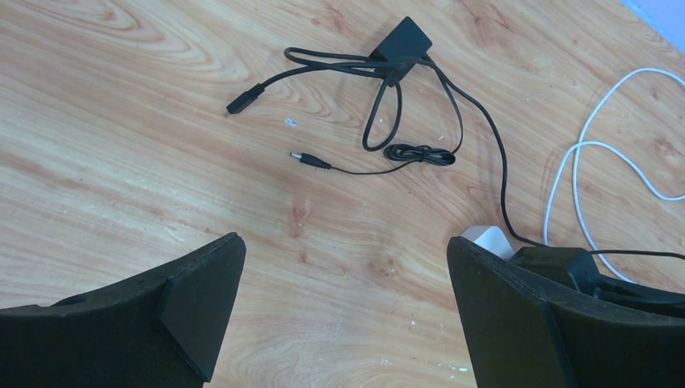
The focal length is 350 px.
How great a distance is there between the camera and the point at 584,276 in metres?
0.261

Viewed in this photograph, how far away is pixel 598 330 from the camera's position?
6.0cm

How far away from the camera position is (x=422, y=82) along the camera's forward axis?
336 mm

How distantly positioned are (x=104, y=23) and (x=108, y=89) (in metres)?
0.049

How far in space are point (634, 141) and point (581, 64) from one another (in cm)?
12.3

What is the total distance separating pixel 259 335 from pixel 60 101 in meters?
0.216

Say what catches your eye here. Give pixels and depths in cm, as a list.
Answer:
- tabletop (121, 121): 24.7 cm

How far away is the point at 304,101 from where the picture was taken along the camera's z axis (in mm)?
294

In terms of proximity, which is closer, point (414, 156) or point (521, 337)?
point (521, 337)

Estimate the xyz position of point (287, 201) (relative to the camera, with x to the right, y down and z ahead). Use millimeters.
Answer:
(-49, 3, 282)

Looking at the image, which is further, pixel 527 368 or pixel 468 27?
pixel 468 27

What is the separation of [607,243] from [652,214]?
9.2 centimetres

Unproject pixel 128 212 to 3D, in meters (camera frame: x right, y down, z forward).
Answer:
(-0.155, 0.010, 0.243)

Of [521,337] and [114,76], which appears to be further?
[114,76]

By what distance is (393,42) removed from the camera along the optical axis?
29.8 centimetres

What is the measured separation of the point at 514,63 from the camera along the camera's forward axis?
0.378 meters

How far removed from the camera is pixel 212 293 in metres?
0.115

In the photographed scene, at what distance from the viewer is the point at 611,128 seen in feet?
1.383
